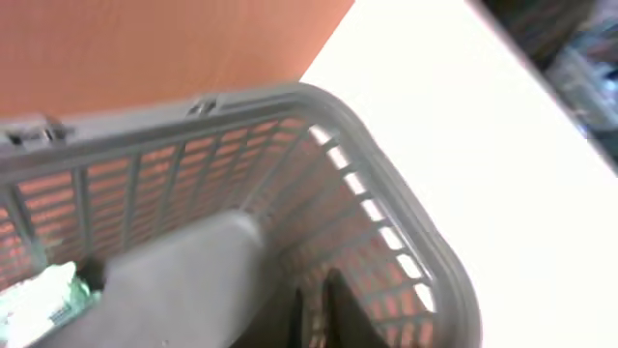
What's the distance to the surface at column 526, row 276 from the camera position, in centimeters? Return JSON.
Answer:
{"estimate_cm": 45.8}
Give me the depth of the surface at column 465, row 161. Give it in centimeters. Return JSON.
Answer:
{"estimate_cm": 46.4}
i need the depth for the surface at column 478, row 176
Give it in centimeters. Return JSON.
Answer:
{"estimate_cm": 46.0}
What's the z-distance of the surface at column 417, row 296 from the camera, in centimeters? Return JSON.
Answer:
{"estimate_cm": 30.4}
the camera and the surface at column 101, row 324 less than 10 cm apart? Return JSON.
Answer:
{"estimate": false}
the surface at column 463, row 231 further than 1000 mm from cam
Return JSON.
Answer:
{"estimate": false}
